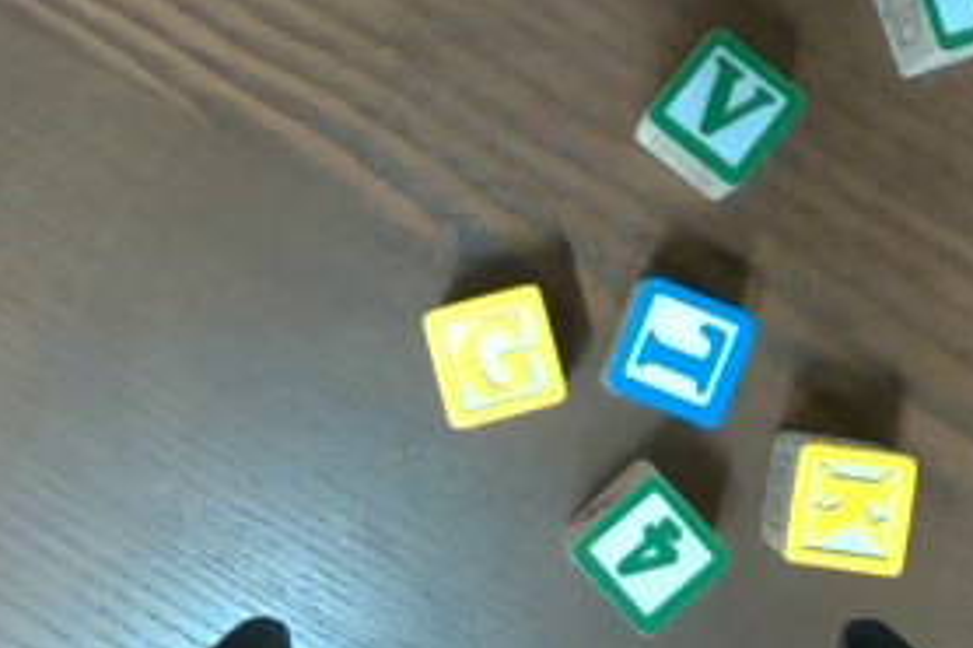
**Question:** If this shot were printed on clear film and looked at from the front, would the yellow cube near (x=491, y=348) appear on the right or left of the blue-faced cube near (x=687, y=338)?
**Answer:** left

**Question:** If the image were mirrored left-to-right, which side would the blue-faced cube near (x=687, y=338) be on relative to the yellow cube near (x=491, y=348), right or left?
**Answer:** left

